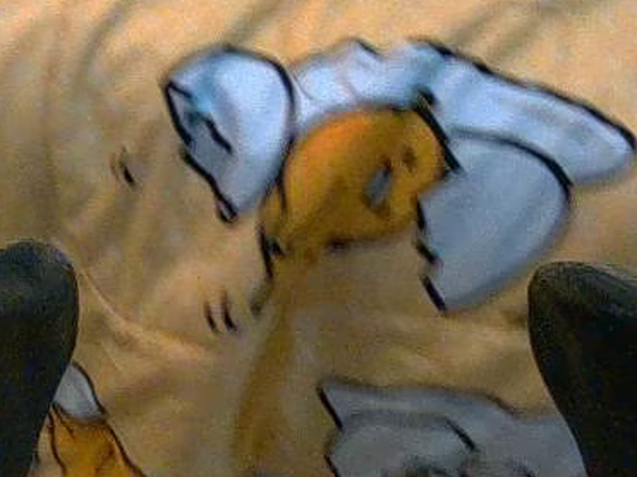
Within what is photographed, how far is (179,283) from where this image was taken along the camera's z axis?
0.46m

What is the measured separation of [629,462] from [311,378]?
1.389 ft

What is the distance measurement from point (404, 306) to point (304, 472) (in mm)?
184

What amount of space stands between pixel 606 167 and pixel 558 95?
0.05m

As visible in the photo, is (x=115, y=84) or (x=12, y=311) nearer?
(x=12, y=311)

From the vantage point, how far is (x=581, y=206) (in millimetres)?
434

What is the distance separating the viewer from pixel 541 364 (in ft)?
0.34

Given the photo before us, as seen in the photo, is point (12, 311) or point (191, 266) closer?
point (12, 311)

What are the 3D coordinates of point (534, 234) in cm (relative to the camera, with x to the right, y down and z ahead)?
(13.1, -0.3, 44.1)

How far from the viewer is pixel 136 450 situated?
0.51 meters

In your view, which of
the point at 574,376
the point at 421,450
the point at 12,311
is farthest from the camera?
the point at 421,450

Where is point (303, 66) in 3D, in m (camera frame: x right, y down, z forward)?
(-0.010, -0.108, 0.436)

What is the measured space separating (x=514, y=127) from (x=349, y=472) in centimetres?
28.7

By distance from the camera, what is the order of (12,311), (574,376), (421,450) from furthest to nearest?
(421,450) > (574,376) > (12,311)

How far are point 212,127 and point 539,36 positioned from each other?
0.717 ft

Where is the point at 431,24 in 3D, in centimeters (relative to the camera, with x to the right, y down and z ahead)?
(7.2, -13.8, 45.3)

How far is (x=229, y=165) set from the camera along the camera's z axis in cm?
43.6

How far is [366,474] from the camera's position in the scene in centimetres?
54.0

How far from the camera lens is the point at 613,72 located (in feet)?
1.46

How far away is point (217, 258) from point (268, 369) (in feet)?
0.32

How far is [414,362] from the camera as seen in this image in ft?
1.57

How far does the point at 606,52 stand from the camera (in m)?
0.45
